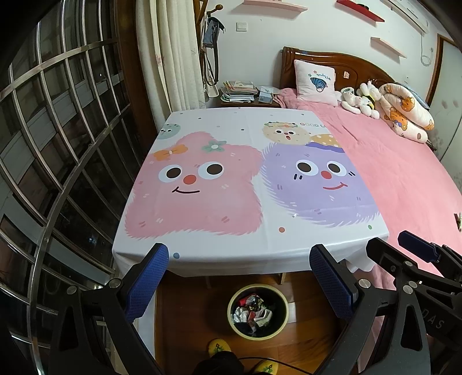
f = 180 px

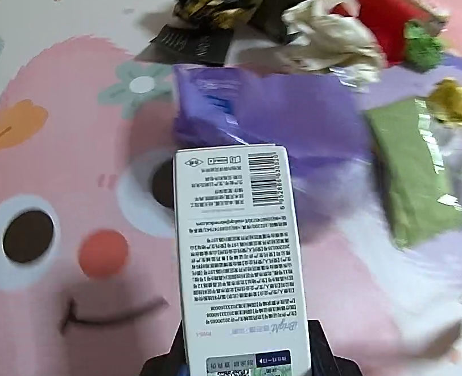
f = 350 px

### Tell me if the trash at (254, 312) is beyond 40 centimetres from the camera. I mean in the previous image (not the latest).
Yes.

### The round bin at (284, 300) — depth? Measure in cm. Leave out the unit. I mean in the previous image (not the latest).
61.5

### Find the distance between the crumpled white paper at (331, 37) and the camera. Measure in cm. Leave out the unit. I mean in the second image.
26.6

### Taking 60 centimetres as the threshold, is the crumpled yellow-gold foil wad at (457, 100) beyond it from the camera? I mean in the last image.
No.

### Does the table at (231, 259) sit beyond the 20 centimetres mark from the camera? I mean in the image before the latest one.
Yes.

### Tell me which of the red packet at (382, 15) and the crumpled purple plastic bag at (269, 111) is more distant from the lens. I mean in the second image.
red packet

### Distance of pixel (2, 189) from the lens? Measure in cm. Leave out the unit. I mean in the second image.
22.2

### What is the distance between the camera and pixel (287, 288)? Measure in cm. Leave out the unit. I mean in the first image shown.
86.0

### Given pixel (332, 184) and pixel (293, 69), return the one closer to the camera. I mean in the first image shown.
pixel (332, 184)

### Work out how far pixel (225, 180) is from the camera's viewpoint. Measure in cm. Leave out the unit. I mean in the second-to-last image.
44.8

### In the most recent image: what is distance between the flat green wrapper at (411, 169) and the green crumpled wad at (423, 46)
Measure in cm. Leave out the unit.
18.8

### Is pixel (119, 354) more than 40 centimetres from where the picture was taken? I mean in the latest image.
No.

